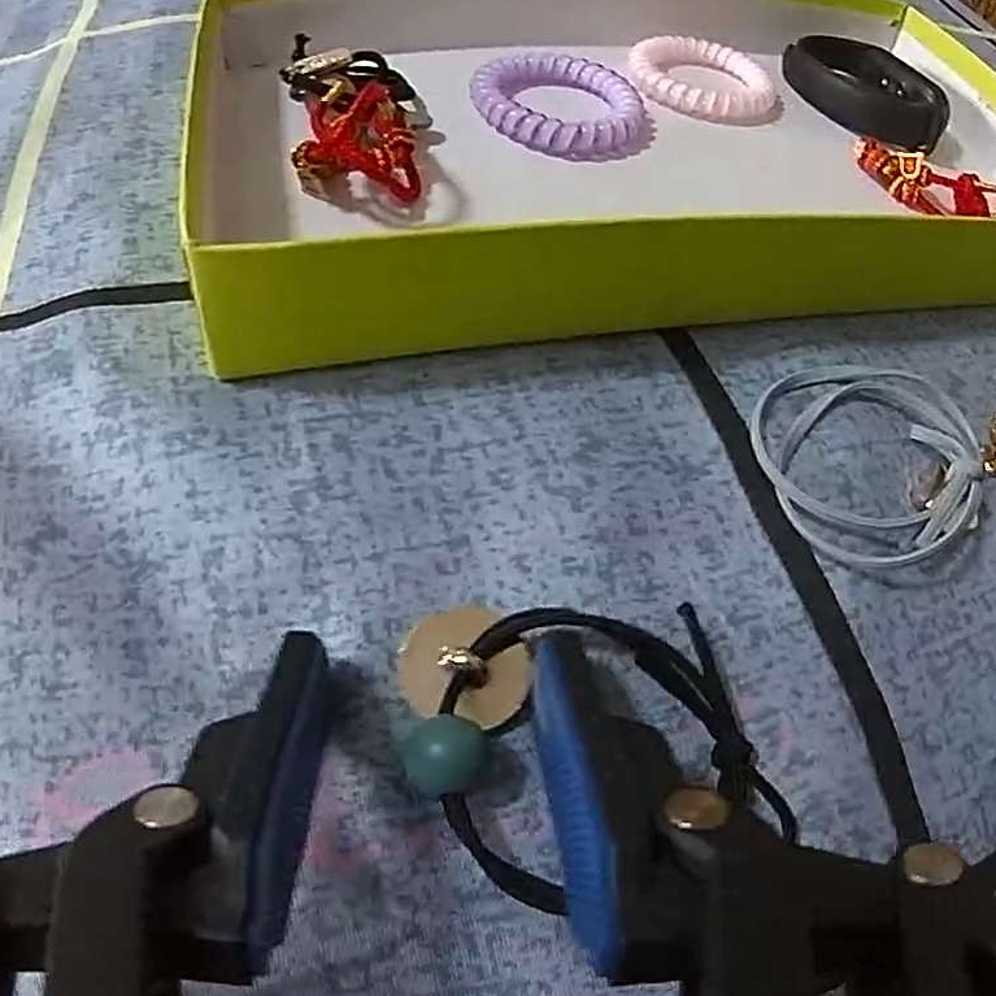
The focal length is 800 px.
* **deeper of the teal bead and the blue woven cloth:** the blue woven cloth
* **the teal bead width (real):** 13 mm
